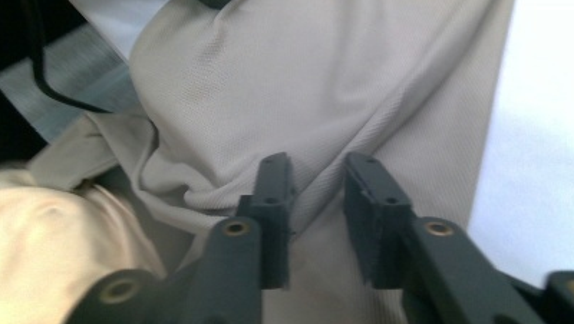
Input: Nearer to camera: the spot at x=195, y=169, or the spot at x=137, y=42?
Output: the spot at x=195, y=169
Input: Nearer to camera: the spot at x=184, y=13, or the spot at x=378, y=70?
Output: the spot at x=378, y=70
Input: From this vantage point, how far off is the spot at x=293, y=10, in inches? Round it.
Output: 7 inches
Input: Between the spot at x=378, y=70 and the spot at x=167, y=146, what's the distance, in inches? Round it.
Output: 4 inches
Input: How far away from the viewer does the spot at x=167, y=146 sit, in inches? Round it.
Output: 6 inches
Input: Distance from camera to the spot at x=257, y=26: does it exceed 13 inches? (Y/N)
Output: N
